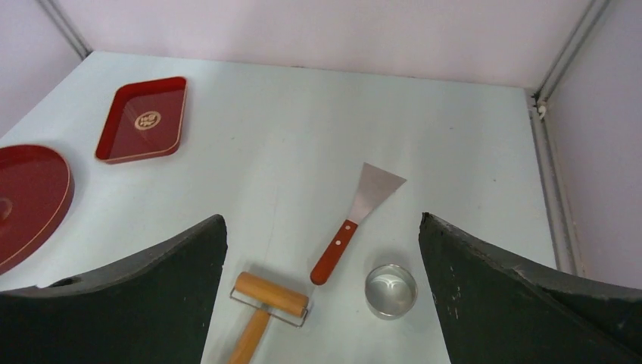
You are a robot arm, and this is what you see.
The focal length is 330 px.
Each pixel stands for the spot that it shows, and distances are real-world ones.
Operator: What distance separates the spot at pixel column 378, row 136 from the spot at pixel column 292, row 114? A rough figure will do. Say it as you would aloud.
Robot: Seven inches.
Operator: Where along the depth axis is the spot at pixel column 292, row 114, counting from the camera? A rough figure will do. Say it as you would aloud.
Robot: Twenty-seven inches.
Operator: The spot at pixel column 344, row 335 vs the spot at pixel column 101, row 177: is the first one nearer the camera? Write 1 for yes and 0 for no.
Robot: 1
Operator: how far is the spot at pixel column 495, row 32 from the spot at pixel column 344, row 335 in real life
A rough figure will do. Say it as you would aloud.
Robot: Twenty-four inches.
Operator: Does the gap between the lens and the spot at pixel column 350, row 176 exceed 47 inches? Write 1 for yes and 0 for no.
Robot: 0
